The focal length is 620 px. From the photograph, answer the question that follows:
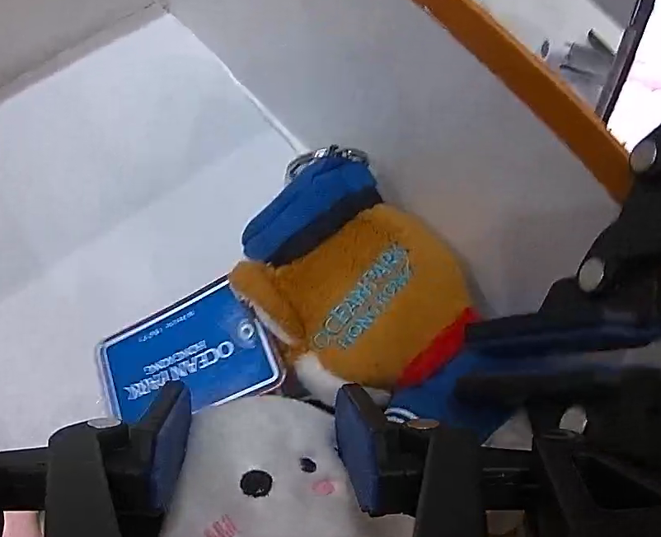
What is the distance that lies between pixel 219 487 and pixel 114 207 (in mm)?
131

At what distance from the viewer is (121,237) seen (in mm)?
217

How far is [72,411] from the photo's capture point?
0.623 ft

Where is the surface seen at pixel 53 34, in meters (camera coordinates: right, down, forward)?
(-0.116, -0.099, 0.226)

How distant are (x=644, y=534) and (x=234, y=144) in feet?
0.690

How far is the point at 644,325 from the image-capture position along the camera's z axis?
0.109m

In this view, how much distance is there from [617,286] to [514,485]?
49 millimetres

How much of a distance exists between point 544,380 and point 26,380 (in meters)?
0.164

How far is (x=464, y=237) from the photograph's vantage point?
0.194m

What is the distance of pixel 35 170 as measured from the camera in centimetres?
22.0

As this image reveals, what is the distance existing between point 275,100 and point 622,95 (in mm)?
135

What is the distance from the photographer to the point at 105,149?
0.753ft

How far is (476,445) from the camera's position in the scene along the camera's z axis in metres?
0.099

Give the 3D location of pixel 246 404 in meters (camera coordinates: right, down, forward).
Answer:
(-0.020, 0.033, 0.144)

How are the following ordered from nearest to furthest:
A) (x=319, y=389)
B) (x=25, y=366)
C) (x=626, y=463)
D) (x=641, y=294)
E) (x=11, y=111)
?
1. (x=626, y=463)
2. (x=641, y=294)
3. (x=319, y=389)
4. (x=25, y=366)
5. (x=11, y=111)

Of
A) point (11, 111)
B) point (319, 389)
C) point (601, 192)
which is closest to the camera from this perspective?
point (601, 192)

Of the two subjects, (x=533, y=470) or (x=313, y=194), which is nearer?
(x=533, y=470)

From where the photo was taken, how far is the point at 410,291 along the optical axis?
169mm

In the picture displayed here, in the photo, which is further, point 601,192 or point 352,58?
point 352,58

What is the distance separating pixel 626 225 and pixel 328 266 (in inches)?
3.34

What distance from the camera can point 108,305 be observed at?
207 millimetres

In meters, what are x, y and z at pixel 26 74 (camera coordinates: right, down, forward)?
(-0.130, -0.084, 0.232)

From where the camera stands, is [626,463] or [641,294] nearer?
[626,463]
